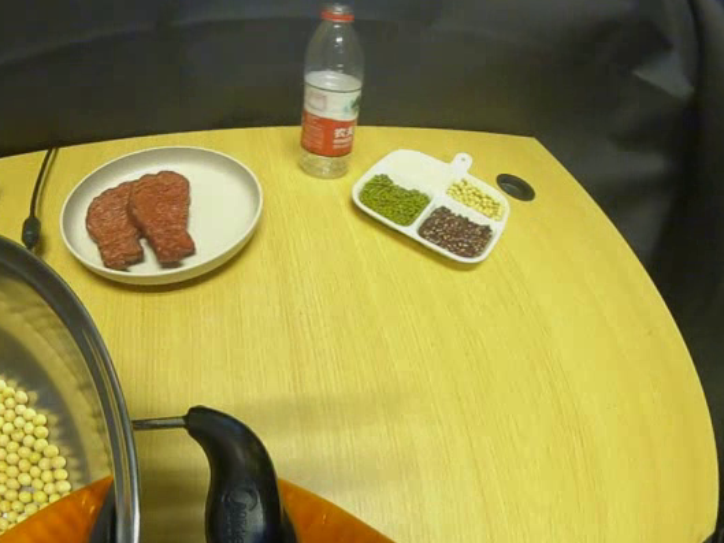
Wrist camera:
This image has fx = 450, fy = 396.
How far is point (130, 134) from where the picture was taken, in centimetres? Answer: About 52.5 centimetres from the camera.
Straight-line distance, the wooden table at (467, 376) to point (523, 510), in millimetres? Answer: That's roughly 137 millimetres.
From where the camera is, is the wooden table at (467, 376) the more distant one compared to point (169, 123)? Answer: No
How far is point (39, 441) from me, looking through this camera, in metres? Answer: 0.135 metres, roughly.
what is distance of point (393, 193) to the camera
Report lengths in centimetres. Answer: I'd say 49.9 centimetres.
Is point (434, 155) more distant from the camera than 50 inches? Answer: No
